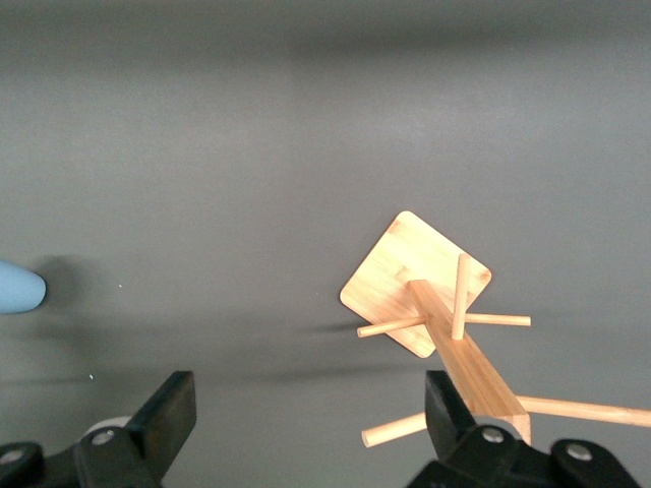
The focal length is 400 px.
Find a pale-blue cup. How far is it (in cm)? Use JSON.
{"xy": [21, 287], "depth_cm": 52.3}
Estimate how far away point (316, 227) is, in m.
0.558
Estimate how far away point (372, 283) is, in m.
0.555
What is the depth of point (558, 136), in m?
0.528
